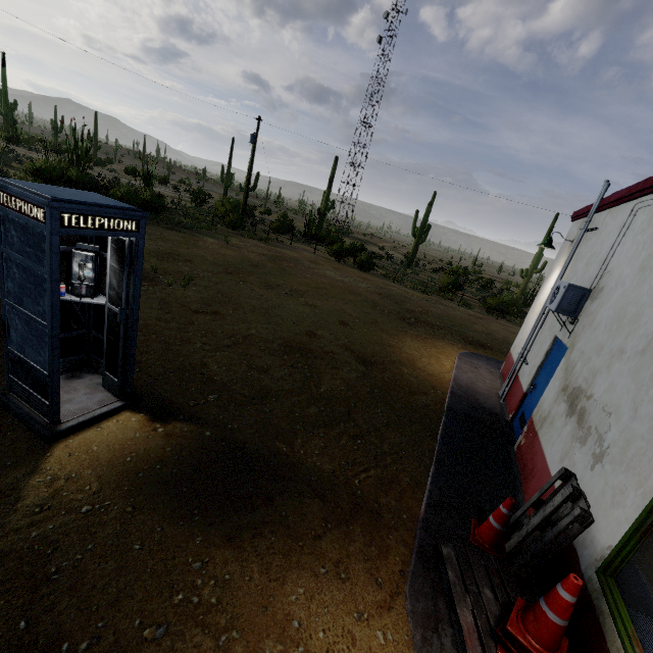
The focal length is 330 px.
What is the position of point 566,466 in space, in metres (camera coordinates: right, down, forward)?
(3.07, 1.79, 4.17)

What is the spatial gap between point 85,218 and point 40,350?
157cm

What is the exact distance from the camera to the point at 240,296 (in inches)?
426

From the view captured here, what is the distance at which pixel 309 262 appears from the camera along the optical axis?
22.3 meters

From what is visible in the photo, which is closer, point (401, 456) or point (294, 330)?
point (401, 456)

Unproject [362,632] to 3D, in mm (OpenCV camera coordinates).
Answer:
(316, 2665, 2848)

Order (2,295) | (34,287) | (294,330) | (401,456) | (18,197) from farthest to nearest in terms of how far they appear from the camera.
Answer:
(294,330), (401,456), (2,295), (34,287), (18,197)

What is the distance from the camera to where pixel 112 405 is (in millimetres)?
4383

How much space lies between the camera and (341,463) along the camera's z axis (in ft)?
15.4

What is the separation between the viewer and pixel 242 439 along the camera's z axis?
4.68 m

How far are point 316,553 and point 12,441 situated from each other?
3594 millimetres

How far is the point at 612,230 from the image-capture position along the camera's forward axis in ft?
19.5

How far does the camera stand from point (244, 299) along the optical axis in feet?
34.9

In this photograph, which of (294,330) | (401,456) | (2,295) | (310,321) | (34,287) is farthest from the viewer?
(310,321)

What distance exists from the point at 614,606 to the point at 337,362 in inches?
232

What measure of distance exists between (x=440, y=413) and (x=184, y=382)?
511cm

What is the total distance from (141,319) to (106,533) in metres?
5.13

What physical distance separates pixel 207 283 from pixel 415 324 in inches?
324

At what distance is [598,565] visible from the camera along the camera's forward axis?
2.95 m

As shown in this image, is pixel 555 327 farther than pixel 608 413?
Yes

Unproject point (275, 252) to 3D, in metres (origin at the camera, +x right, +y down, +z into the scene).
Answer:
(-3.44, -5.04, 22.23)

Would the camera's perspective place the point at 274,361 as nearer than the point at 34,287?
No

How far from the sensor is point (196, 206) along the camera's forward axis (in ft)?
110
